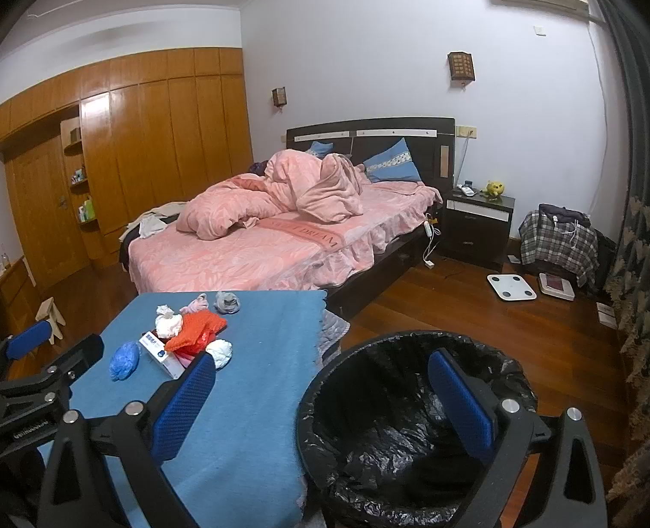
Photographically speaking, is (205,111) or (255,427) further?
(205,111)

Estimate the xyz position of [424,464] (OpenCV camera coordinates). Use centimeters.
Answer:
(18.0, 35.4, 34.4)

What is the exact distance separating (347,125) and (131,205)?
260.0cm

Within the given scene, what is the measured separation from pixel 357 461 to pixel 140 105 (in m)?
3.62

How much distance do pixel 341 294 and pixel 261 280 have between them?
406 millimetres

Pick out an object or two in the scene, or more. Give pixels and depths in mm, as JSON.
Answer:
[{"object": "black liner", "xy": [408, 421], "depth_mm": 410}]

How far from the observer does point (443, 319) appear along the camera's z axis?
4.061ft

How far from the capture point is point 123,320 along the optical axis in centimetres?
56.6

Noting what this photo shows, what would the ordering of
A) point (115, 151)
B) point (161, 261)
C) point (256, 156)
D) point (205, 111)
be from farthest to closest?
point (256, 156)
point (205, 111)
point (115, 151)
point (161, 261)

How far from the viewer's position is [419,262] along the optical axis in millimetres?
1768

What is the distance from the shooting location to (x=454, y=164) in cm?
183.1

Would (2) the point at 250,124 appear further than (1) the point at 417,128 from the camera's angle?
Yes

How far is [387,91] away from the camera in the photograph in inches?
76.02

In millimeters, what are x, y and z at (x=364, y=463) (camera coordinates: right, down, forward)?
(73, 357, 371)

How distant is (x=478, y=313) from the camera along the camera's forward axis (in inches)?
48.56

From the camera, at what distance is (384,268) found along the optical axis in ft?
4.62

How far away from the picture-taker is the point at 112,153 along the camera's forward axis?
206.8 cm

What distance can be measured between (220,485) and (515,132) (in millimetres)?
2292
